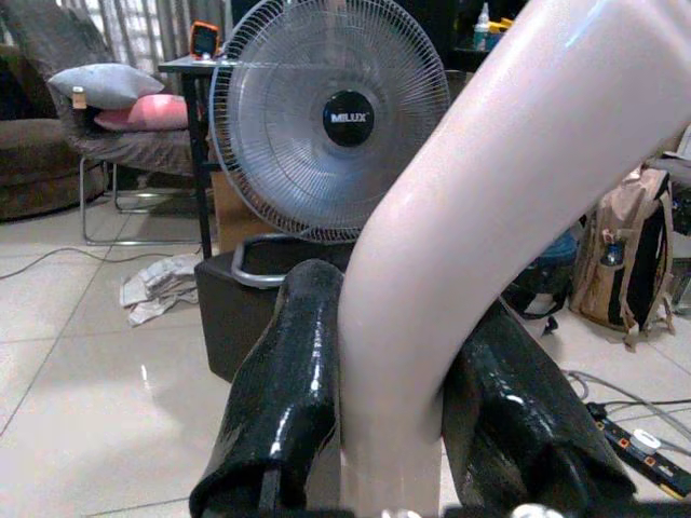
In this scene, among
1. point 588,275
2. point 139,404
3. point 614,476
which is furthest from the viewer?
point 588,275

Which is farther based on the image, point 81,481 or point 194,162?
point 194,162

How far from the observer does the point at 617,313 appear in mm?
1219

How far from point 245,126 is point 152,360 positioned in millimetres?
656

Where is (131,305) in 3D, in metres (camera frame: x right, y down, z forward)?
(-0.631, 0.156, 1.266)

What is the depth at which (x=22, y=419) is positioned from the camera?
35.37 inches

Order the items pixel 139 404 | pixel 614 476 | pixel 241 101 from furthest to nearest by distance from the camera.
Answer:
1. pixel 139 404
2. pixel 241 101
3. pixel 614 476

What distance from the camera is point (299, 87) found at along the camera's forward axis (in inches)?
29.13

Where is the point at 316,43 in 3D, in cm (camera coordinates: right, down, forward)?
(-5.4, -35.1, 73.9)

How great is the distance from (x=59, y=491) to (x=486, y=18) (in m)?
1.340

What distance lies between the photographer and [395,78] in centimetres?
78.5

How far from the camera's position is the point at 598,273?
1224 millimetres

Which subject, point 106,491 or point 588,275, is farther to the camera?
point 588,275

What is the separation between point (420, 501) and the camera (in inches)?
3.36

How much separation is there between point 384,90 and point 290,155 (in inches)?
8.03

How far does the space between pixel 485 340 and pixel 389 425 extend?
0.023m

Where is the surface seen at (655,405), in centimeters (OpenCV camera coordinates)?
(70.1, 35.1, 100.4)

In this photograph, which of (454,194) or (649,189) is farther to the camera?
(649,189)

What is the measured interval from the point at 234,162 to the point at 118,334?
0.688m

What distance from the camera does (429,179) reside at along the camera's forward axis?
0.206ft

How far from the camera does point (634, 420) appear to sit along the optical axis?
96.3 cm

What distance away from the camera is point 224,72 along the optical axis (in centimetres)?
72.6

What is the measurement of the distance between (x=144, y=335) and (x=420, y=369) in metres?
1.235
